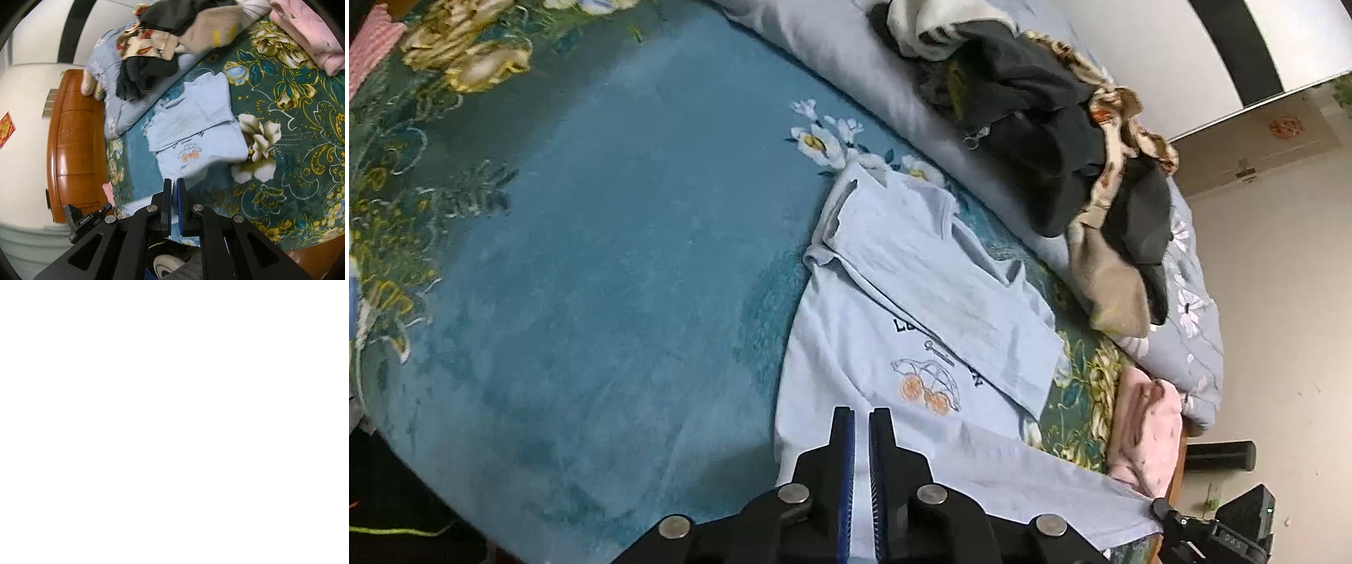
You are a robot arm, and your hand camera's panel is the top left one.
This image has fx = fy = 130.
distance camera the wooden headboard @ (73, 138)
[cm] 93
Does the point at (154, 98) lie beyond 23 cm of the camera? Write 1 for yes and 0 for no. 1
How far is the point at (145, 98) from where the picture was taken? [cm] 51
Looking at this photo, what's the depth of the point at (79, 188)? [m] 0.88
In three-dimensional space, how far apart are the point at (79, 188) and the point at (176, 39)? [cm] 118
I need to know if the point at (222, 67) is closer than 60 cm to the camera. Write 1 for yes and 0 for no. 1
